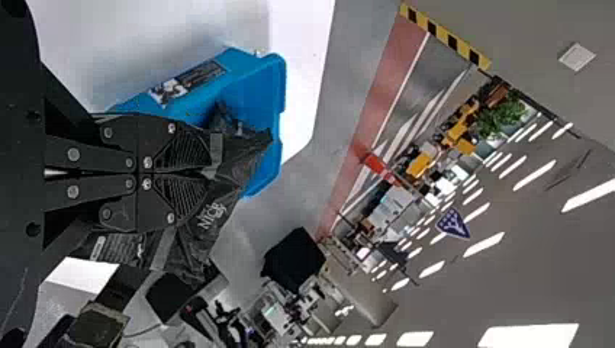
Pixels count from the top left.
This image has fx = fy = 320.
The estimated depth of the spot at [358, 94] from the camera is 3.15 metres.
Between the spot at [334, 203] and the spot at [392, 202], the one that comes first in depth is the spot at [334, 203].
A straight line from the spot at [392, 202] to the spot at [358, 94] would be 6.03 metres long.
